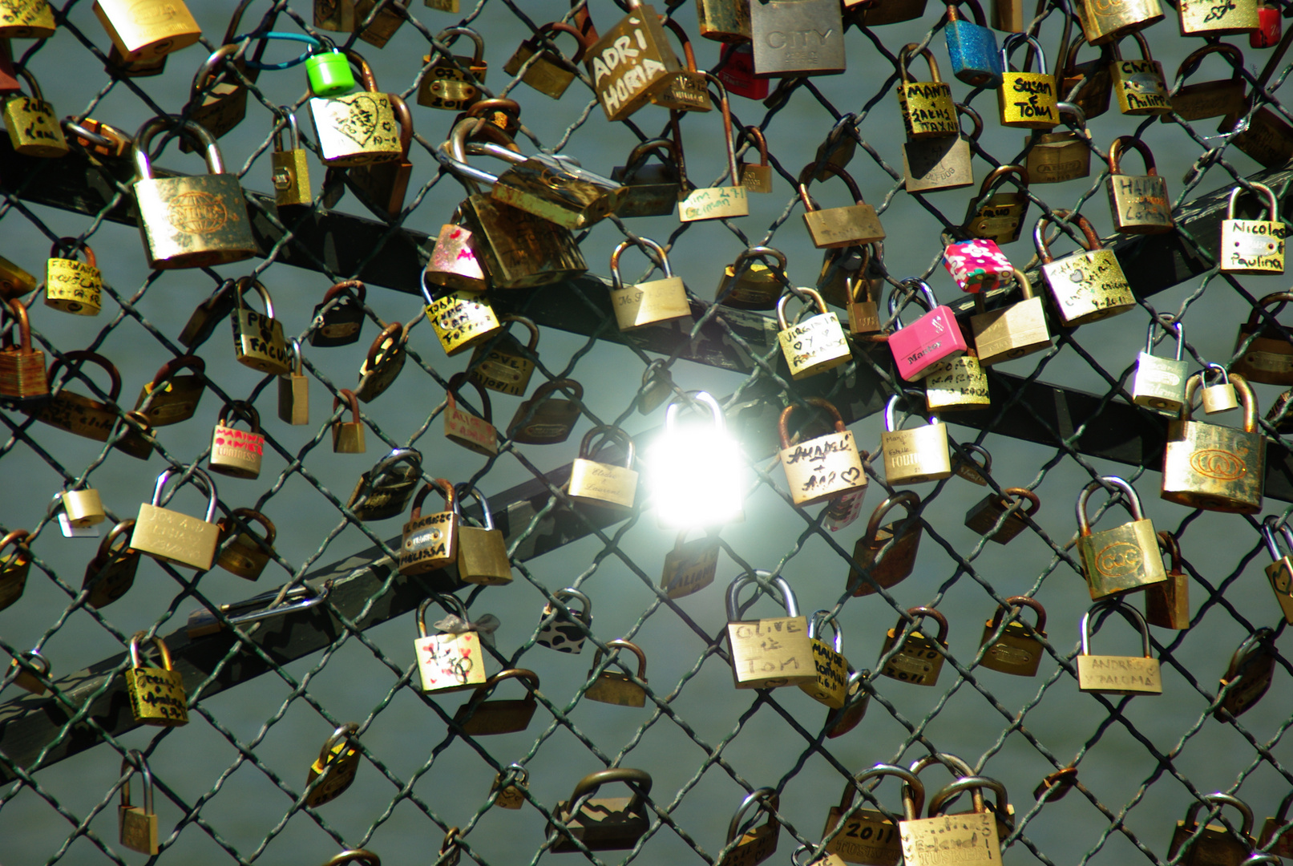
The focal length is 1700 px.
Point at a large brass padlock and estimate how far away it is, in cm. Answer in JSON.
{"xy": [1216, 458], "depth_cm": 90.7}
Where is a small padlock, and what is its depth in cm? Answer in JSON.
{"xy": [179, 525], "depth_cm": 79.8}
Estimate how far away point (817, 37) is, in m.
0.858
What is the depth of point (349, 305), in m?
0.843
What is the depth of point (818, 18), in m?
0.860
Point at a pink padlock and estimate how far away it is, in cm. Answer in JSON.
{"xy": [923, 333], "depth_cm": 87.3}
